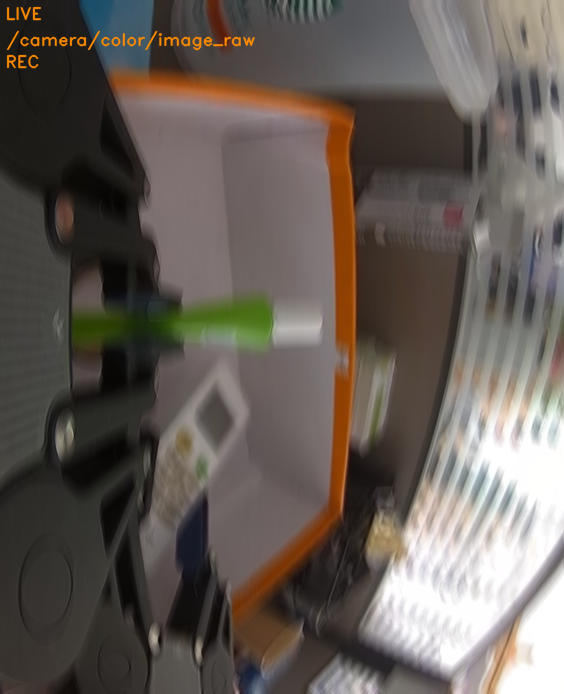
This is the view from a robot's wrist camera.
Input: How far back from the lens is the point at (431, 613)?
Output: 16.4 inches
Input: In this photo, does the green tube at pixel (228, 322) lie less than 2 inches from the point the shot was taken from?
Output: nope
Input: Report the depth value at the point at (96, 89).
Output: 2.2 inches
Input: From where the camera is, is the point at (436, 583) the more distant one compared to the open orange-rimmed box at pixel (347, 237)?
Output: yep
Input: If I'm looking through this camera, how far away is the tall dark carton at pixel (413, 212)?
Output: 11.3 inches
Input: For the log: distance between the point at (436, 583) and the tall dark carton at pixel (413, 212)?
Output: 18.3 inches
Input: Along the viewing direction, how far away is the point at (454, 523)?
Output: 15.0 inches
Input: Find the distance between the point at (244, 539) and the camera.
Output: 10.4 inches
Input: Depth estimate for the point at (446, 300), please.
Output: 13.5 inches
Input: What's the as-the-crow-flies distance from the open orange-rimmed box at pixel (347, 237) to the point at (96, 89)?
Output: 6.1 inches
